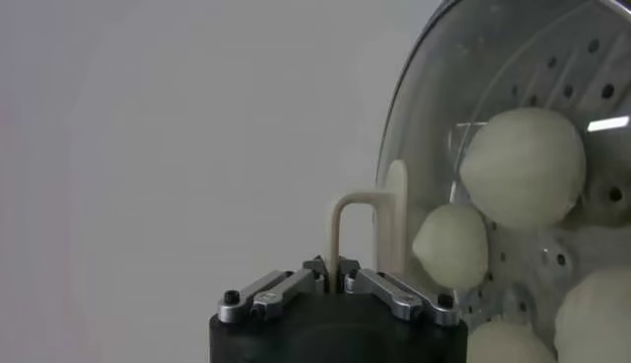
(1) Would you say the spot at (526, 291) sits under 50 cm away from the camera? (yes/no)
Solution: yes
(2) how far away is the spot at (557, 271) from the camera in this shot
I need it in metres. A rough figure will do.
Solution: 0.20 m
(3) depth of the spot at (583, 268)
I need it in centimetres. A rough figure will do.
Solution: 18 cm
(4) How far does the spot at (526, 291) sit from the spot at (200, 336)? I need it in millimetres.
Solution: 461 mm
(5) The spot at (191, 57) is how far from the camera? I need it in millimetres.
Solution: 486 mm
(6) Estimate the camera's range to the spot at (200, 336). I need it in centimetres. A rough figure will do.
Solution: 50 cm
